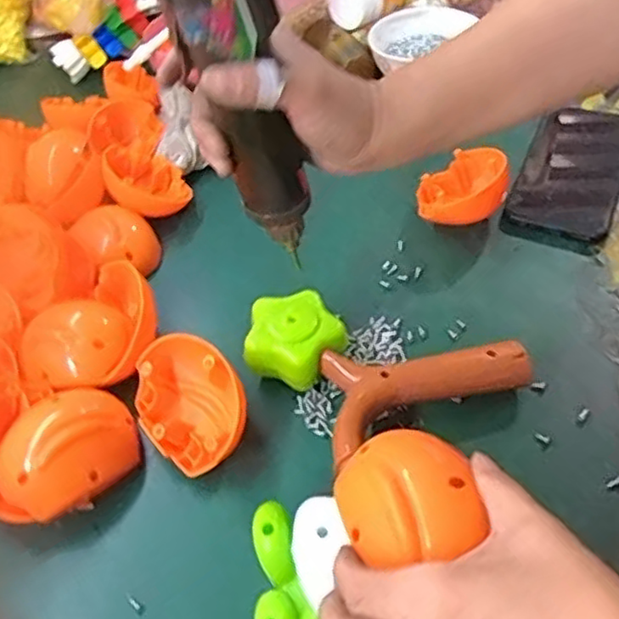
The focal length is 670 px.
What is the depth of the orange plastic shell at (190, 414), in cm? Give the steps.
Endpoints: (190, 334), (190, 478)
Real size ≈ 9.4 cm
Size in pixels = 478 - 334 = 144 px
Depth = focal length * real size / size in pixels = 670 * 9.4 / 144 = 43.7 cm
